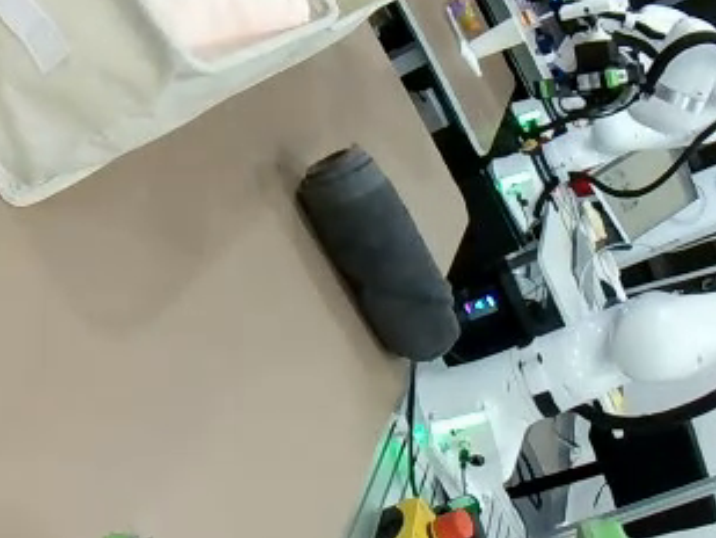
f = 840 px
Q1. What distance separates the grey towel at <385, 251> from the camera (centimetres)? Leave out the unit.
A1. 73.1

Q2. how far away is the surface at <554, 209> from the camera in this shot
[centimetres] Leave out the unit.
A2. 250.0

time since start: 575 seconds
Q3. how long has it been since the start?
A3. it's been 575 seconds since the start.

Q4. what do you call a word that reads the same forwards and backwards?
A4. a palindrome

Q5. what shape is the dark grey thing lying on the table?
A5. it's roughly a cylinder, like a thick roll.

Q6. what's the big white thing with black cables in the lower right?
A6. it's a white robot arm.

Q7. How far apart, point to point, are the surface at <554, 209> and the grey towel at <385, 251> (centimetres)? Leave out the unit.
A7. 186.6

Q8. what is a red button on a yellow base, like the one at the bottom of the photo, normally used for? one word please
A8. stopping

